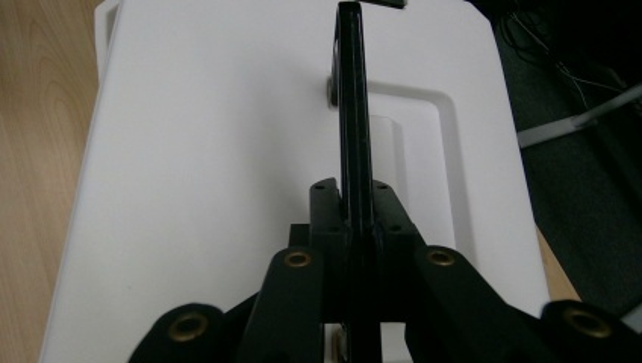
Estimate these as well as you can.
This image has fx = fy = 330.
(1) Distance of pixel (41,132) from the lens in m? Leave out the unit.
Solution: 0.317
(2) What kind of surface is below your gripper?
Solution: It is a smooth white surface with a shallow recess in it.
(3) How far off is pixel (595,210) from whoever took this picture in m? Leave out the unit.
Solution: 1.359
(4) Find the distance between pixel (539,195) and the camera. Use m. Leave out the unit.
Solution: 1.312
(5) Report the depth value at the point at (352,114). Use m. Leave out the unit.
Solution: 0.097
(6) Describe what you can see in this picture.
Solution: A black gripper is closed around a thin, dark, upright object above a white surface with a recessed area, with wood-look flooring to the left and dark green carpet and cables to the right.
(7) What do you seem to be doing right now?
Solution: Holding a thin, dark object
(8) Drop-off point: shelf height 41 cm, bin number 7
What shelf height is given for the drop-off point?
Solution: The shelf height given is 41 cm.
